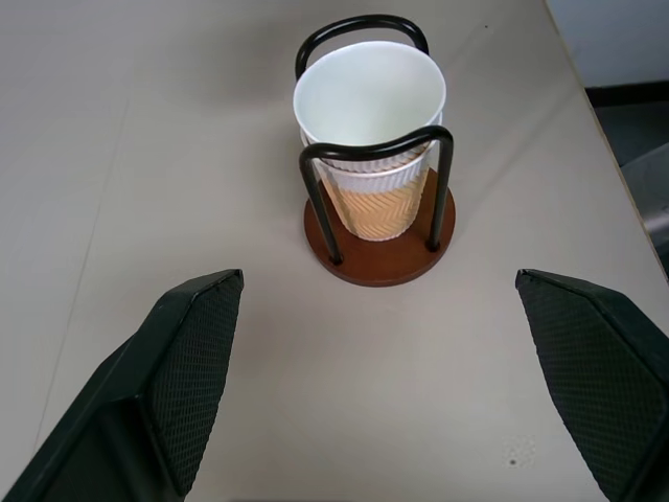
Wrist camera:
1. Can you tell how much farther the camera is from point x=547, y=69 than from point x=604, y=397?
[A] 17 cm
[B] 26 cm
B
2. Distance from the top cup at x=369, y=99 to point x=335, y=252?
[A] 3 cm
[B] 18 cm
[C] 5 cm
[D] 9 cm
D
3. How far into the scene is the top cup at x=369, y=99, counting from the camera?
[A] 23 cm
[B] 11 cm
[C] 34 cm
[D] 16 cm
A
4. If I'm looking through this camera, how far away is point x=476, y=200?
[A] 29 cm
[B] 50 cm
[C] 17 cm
A
